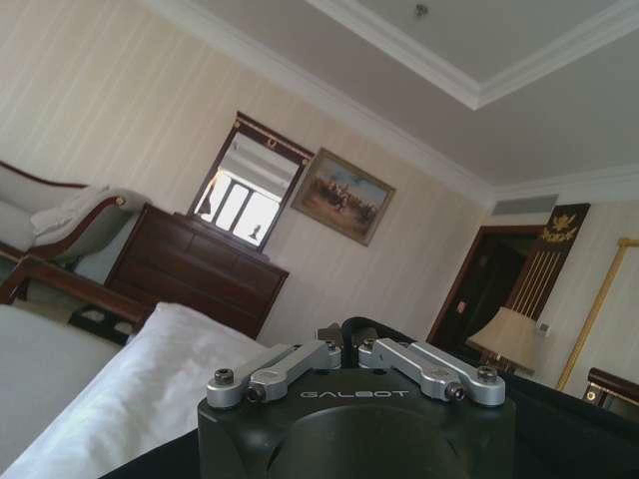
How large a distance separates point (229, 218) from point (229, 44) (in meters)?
1.462

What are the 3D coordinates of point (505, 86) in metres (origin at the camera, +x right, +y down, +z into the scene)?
(1.142, -0.989, 2.434)

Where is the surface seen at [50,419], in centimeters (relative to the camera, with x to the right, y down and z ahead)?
(-58.1, 37.4, 83.5)

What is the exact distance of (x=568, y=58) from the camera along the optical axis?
6.457ft

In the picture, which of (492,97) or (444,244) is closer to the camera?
(492,97)

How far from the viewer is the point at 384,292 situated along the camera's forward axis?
3696mm

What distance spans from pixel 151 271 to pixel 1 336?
5.877 ft

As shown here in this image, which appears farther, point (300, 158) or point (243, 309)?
point (300, 158)

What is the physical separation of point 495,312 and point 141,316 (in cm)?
311.7

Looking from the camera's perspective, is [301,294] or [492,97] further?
[301,294]

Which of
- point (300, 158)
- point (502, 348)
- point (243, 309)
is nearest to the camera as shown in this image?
point (502, 348)

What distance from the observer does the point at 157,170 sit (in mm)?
3224

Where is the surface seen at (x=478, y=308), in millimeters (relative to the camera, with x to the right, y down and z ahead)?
(1451, 591, 3638)

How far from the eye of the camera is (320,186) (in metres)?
3.518

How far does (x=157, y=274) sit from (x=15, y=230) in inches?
34.69

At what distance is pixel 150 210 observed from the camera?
2.795m

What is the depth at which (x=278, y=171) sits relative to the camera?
339.6cm

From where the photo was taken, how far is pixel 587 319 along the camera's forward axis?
91.22 inches

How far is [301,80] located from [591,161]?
7.639 feet

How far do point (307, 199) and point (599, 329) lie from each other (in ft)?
7.585

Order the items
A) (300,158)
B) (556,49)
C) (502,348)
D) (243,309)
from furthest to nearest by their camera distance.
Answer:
(300,158) > (243,309) > (502,348) > (556,49)

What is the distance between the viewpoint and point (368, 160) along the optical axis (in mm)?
3609

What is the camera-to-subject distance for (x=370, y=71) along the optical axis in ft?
9.566
